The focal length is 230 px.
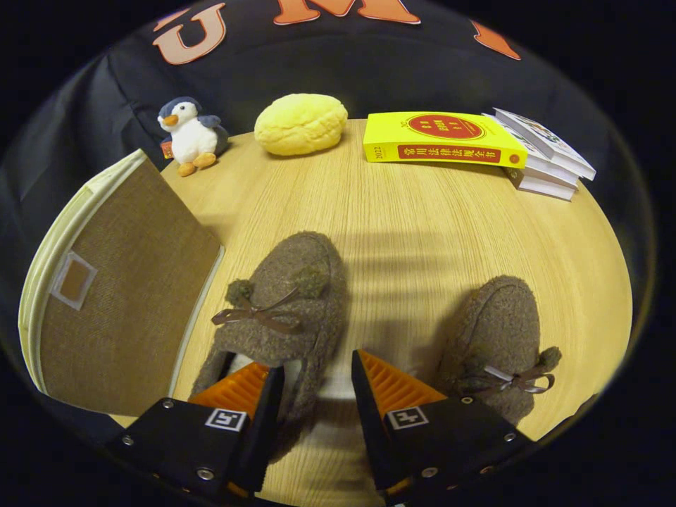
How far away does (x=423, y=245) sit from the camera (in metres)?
0.232

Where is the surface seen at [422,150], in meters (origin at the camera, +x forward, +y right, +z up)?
(0.293, 0.128, 0.174)

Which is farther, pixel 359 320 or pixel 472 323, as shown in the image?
pixel 359 320

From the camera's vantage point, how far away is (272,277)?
15.9 centimetres

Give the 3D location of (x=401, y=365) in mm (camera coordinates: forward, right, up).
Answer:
(166, 55, -105)

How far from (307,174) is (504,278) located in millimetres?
303

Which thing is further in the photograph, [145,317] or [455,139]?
[455,139]

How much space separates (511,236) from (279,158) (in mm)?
396

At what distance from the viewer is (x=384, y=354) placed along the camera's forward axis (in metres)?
0.174

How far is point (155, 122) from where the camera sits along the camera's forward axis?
0.524 m

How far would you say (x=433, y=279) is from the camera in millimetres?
209

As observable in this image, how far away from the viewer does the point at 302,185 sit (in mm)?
320

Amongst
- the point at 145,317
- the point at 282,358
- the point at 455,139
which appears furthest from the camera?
the point at 455,139

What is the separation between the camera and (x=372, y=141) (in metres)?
0.307

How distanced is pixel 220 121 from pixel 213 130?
0.107 feet

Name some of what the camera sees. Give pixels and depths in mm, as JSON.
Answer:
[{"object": "plush penguin", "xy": [190, 136], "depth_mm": 357}, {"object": "yellow book", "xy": [441, 139], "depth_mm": 276}, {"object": "fuzzy brown slipper", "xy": [286, 309], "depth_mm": 140}, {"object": "round wooden desk", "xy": [410, 233], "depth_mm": 244}, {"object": "yellow bun-shaped cushion", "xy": [301, 124], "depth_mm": 307}]

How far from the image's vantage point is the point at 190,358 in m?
0.184

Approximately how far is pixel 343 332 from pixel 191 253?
18.0 centimetres
